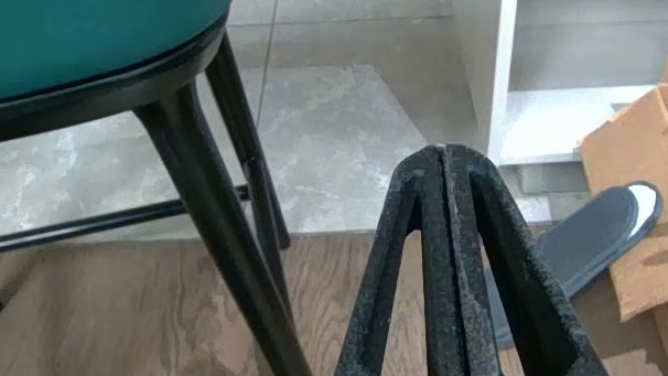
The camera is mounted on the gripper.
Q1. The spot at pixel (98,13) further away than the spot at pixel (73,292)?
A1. no

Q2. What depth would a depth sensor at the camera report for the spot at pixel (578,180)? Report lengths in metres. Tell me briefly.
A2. Maybe 1.036 m.

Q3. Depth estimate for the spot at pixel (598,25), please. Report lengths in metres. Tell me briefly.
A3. Roughly 1.132 m.

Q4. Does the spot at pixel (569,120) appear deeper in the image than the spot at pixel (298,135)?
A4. no

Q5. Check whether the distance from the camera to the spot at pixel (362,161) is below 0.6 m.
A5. no

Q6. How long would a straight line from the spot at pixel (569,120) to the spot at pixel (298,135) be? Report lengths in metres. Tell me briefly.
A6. My estimate is 0.444 m.

